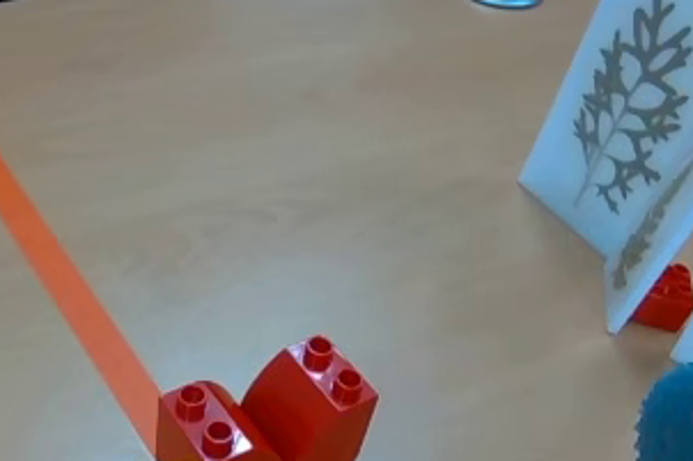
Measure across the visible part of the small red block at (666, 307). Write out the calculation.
Real size ~ 3.3 cm
Edges: (652, 328), (689, 275)
Size in pixels = sqrt((689 - 652)**2 + (328 - 275)**2) = 65 px
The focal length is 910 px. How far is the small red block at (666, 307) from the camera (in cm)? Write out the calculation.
Distance = focal length * real size / size in pixels = 910 * 3.3 / 65 = 46.2 cm
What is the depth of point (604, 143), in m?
0.480
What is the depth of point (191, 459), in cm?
27.4
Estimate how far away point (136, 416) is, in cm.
38.9
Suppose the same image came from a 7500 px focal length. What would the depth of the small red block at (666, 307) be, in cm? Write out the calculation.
Distance = focal length * real size / size in pixels = 7500 * 3.3 / 65 = 380.8 cm
